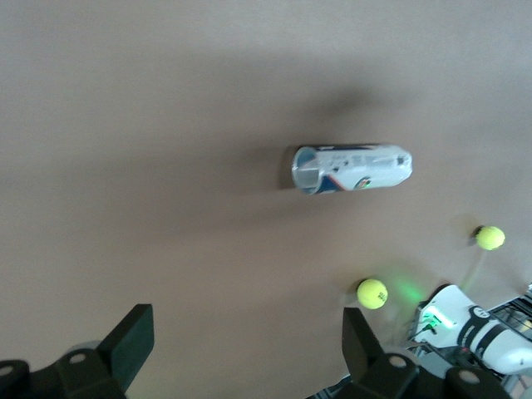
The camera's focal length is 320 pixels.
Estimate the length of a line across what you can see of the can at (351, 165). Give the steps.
Actual size ≈ 7.7 cm
Edges: (351, 144), (352, 189)
Size in pixels = √((352 − 351)² + (189 − 144)²) = 45 px
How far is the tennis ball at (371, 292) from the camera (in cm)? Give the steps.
Actual size ≈ 6.5 cm
Edges: (371, 279), (371, 308)
Size in pixels = 308 − 279 = 29 px
Depth = focal length × actual size / size in pixels = 320 × 6.5 / 29 = 71.7 cm
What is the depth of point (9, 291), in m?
0.41
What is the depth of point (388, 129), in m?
0.60
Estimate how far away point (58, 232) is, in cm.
40.9
